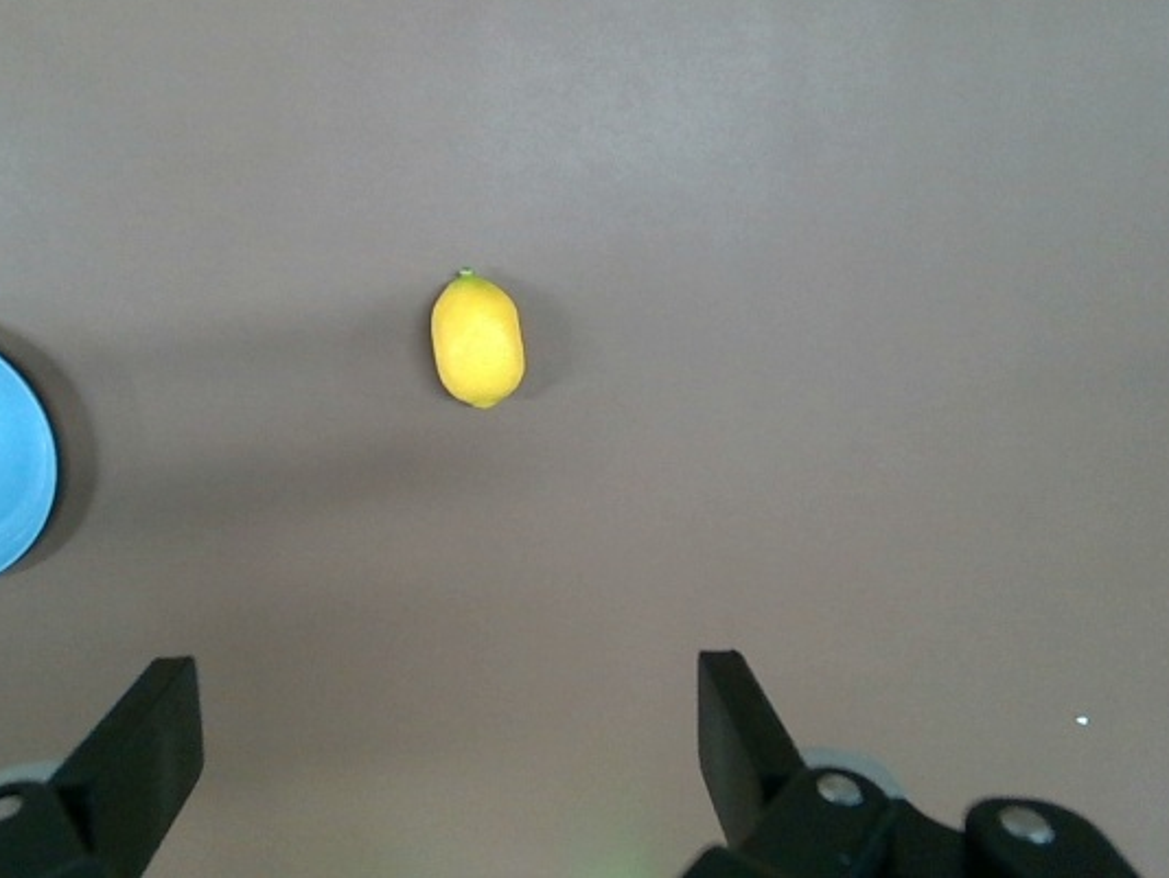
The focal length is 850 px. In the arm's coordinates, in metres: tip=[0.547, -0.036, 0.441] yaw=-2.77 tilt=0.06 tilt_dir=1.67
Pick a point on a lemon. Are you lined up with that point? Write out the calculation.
Lemon: at (480, 353)
Going straight down, the gripper lands at: (492, 348)
Error right in the picture ~ -0.008 m
Error up in the picture ~ -0.003 m
Picture right, in the arm's axes = (cos(yaw), sin(yaw)) = (cos(-2.77), sin(-2.77)) = (-0.932, -0.363)
Picture up, in the arm's axes = (-sin(yaw), cos(yaw)) = (0.363, -0.932)
Move = error right * picture right + error up * picture up = -0.008 * (-0.932, -0.363) + (-0.003) * (0.363, -0.932) = (0.006, 0.006) m
Goal = tip + move = (0.547, -0.036) + (0.006, 0.006) = (0.553, -0.030) m
Distance to move = sqrt(0.006**2 + 0.006**2) = 0.008 m
Lined up (within 0.02 m)? 0.008 < 0.02, so yes
